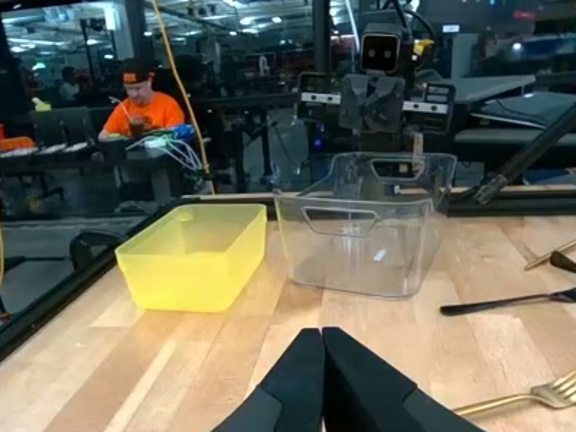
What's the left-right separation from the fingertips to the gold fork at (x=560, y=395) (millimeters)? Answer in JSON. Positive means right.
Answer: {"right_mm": 196}
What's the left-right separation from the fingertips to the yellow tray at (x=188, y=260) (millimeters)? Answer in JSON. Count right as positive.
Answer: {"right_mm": -96}
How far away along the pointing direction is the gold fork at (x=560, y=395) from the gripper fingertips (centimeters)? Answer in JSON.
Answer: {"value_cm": 18.6}
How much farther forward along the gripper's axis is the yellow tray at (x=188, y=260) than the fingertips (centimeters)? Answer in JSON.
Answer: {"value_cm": 34.3}
